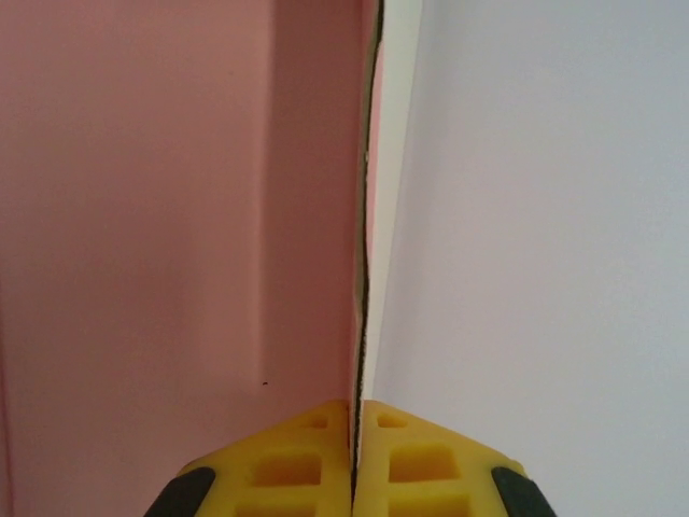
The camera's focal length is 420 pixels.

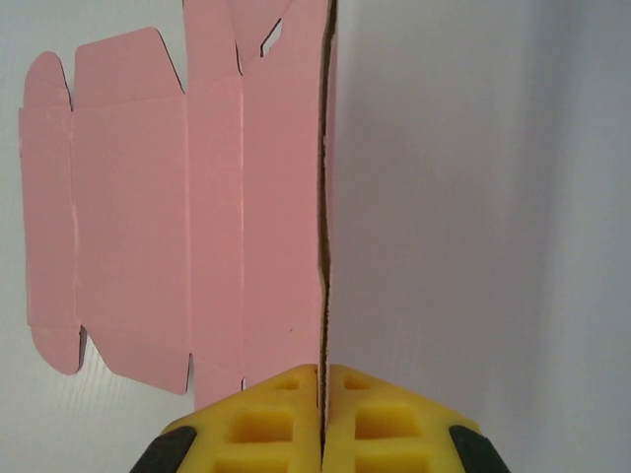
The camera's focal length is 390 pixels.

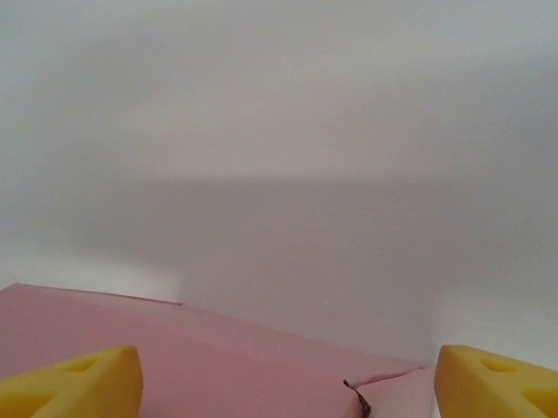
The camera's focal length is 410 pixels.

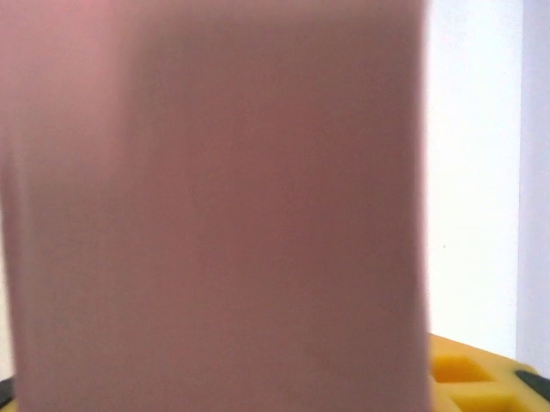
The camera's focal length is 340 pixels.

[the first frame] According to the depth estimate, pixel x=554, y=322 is 436 millimeters from the camera.
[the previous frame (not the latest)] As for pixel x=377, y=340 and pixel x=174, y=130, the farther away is pixel x=174, y=130.
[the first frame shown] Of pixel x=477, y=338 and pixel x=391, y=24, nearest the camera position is pixel x=391, y=24.
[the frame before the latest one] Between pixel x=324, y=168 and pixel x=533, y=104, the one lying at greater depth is pixel x=324, y=168.
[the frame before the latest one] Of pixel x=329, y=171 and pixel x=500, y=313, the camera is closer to pixel x=500, y=313.
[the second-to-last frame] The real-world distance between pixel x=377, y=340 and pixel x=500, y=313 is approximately 54 millimeters.
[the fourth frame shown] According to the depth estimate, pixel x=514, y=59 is 312 millimeters from the camera.
